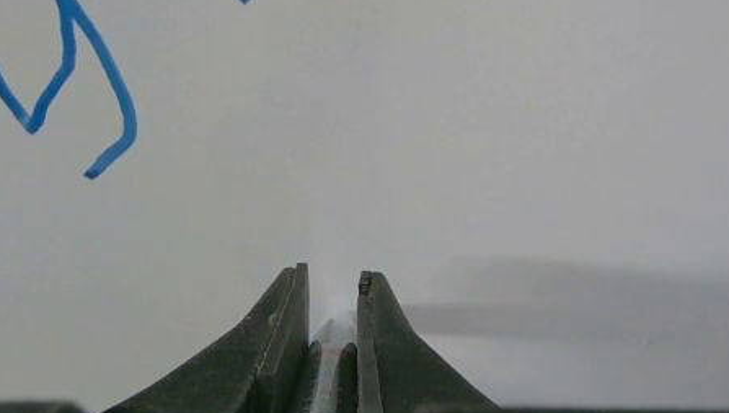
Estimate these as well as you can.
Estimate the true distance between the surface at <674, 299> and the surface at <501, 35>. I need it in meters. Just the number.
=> 0.092
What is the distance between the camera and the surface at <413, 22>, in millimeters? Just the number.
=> 182
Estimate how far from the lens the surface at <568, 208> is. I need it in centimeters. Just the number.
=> 19.6
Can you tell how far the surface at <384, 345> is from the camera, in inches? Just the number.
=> 4.1
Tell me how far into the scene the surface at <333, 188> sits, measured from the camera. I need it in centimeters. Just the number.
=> 19.1
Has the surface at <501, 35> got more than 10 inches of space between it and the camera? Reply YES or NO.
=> NO.
